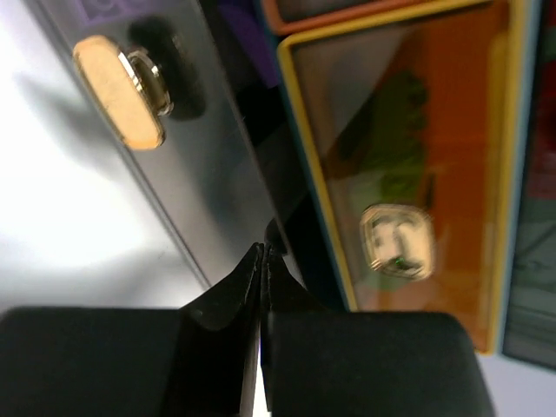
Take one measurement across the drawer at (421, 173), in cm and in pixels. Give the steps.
Real size ≈ 7.3 cm
Opposite edges: (309, 168), (509, 177)
Size in the image = √((509 - 309)² + (177 - 168)²) = 200 px
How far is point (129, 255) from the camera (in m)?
0.172
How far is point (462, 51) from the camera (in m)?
0.095
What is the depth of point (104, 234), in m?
0.161
